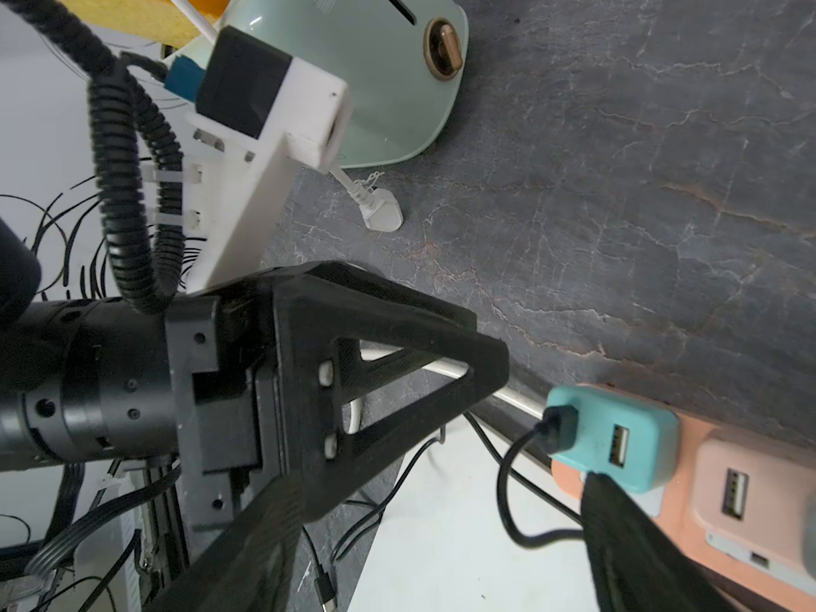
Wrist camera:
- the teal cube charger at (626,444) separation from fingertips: 75 millimetres
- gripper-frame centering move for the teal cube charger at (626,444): right: 62 millimetres and down: 23 millimetres
